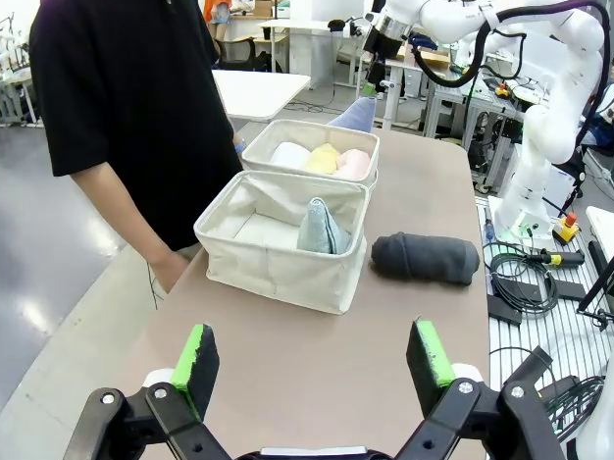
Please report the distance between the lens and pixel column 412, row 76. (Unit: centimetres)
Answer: 354.8 centimetres.
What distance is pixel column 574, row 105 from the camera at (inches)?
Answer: 27.3 inches.
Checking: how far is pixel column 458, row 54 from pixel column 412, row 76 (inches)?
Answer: 44.9 inches.
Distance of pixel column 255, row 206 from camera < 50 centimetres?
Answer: No.
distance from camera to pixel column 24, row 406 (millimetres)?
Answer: 1112 millimetres.
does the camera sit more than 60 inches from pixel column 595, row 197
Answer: Yes.
